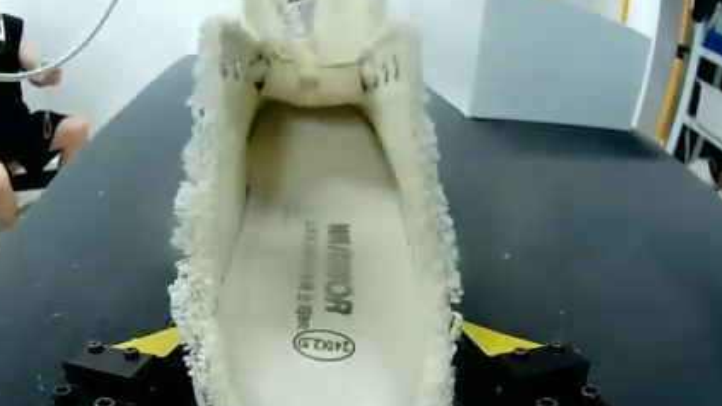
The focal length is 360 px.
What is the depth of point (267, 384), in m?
0.08
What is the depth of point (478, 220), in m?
0.19
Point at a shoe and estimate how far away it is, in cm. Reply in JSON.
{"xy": [318, 285], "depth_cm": 11.7}
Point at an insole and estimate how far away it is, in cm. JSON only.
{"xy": [325, 348], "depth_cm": 9.5}
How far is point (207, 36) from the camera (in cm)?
10.1
